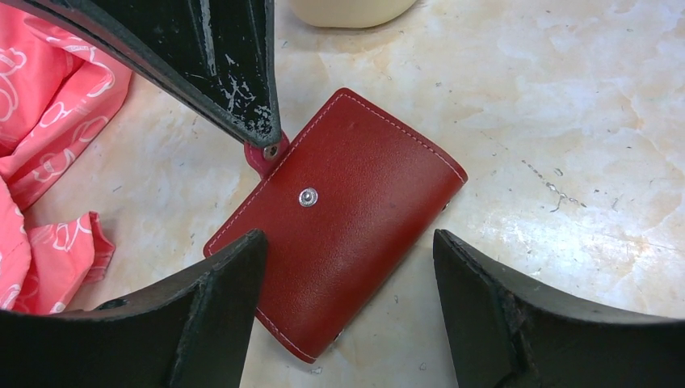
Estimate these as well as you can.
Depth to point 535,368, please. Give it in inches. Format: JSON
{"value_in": 2.7}

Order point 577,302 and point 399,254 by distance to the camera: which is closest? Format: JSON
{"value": "point 577,302"}

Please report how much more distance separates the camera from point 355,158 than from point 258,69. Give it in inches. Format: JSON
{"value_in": 0.9}

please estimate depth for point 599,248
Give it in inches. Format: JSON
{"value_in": 5.4}

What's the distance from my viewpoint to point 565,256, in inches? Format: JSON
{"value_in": 5.5}

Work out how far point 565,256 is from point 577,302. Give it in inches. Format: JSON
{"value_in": 2.9}

